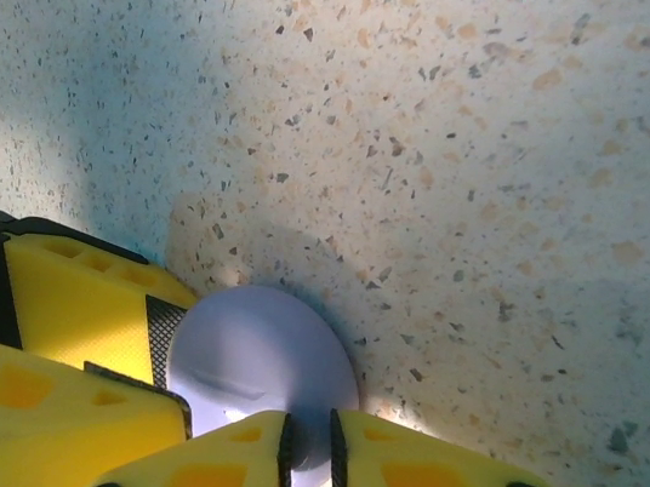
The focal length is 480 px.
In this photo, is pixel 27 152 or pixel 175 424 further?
pixel 27 152

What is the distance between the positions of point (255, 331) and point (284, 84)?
0.180 ft

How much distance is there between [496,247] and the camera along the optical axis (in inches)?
3.23

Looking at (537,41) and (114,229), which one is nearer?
(537,41)

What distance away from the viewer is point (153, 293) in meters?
0.125

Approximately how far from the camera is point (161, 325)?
124 millimetres

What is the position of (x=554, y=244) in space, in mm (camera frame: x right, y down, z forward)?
(36, 0, 76)

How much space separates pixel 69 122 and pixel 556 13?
0.166m

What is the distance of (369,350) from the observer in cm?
10.2

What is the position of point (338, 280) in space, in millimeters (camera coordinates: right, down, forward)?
(3, 8, 104)

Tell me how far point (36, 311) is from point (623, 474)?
0.138 m

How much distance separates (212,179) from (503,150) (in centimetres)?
7.6

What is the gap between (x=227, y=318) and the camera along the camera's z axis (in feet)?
0.328

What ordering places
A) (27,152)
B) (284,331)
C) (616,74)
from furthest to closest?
(27,152) → (284,331) → (616,74)

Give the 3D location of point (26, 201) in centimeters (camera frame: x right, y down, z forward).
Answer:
(-13.8, -1.9, 21.3)

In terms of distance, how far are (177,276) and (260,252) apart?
1.53 inches

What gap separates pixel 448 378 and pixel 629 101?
0.055m

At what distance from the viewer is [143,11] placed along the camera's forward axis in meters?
0.136

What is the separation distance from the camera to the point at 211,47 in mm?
120

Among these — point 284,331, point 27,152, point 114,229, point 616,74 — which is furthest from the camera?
point 27,152

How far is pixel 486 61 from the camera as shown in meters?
0.079

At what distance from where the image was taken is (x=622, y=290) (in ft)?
0.234

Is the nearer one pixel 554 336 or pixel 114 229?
pixel 554 336
